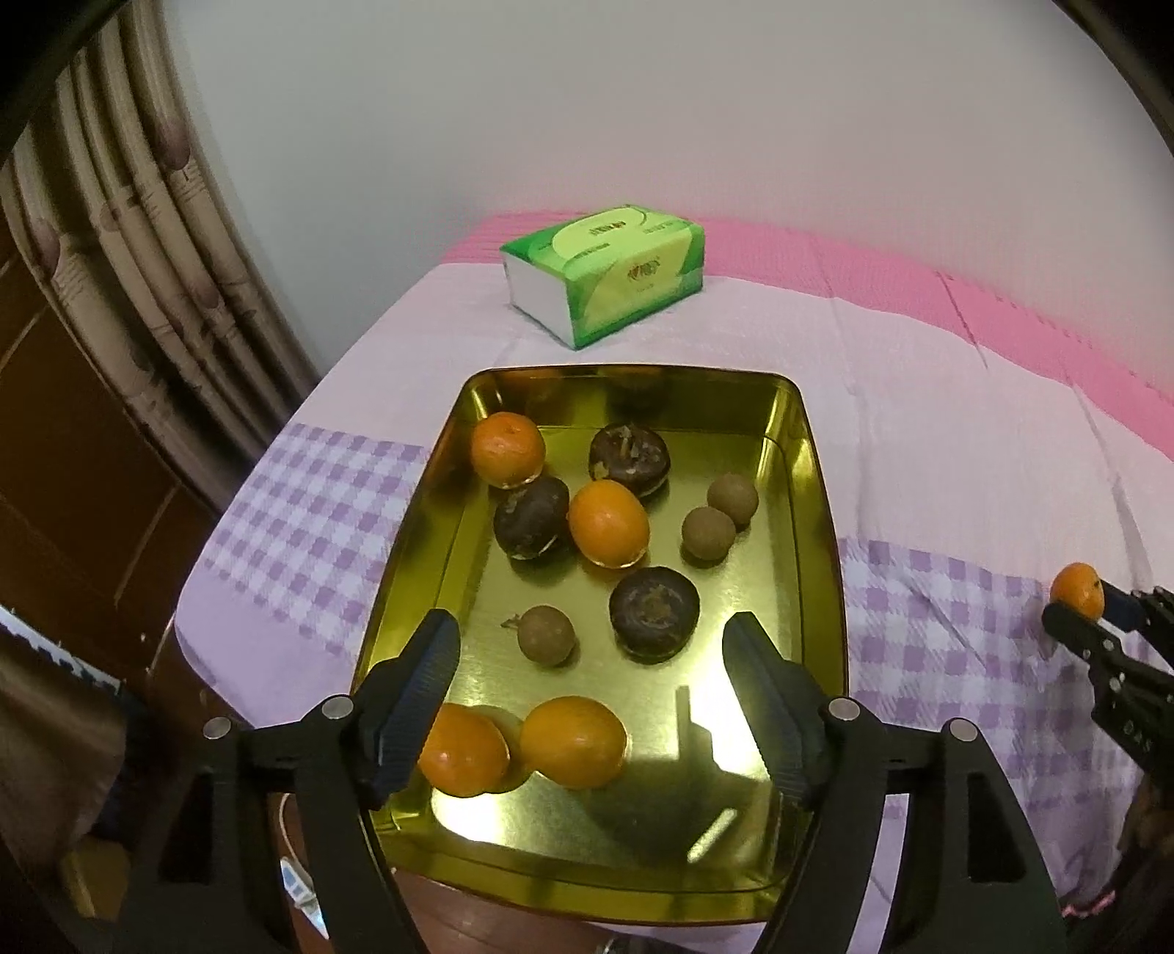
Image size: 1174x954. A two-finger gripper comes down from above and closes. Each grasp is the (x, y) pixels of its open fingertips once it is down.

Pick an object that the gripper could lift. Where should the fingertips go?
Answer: [[587, 614], [721, 620]]

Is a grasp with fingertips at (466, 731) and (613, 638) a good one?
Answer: No

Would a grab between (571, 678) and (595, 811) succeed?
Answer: Yes

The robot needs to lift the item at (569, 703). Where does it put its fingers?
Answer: [[552, 806], [606, 680]]

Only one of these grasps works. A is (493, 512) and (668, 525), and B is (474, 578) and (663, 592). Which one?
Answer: A

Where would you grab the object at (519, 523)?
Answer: [[489, 549], [660, 523]]

